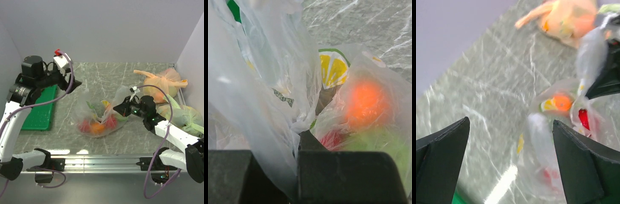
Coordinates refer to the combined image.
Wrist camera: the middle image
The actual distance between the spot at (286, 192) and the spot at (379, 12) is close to 13.6 inches.
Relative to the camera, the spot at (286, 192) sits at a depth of 2.6 inches.
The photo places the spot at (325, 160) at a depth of 1.3 inches.
